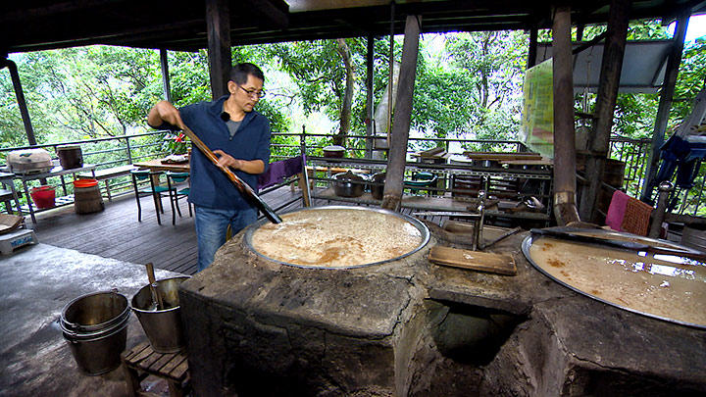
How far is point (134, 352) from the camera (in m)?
2.141
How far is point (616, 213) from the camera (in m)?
3.098
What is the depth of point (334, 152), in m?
5.398
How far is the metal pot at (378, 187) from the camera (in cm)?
464.8
